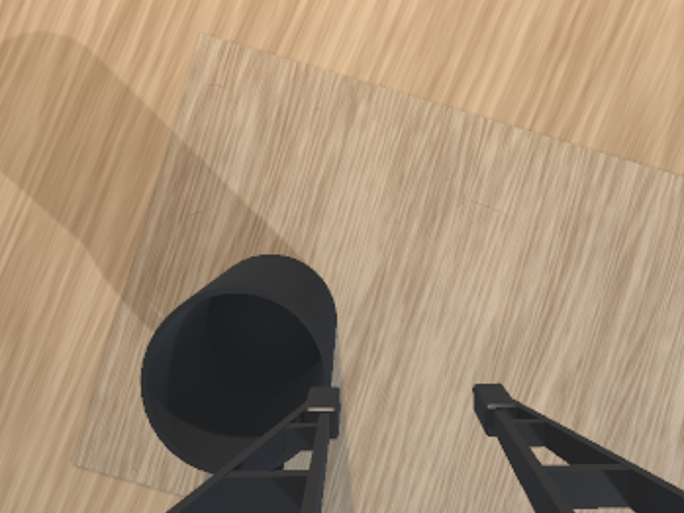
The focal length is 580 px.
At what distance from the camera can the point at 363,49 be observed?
0.356 metres

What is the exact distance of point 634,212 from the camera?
1.204 ft

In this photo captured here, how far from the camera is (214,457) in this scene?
0.284 meters

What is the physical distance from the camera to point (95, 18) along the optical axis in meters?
0.356

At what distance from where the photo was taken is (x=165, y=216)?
14.64 inches

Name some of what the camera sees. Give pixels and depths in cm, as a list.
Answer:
- mug [238,359]: 38.0 cm

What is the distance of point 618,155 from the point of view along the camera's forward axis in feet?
1.191

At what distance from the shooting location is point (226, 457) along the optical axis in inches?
11.27
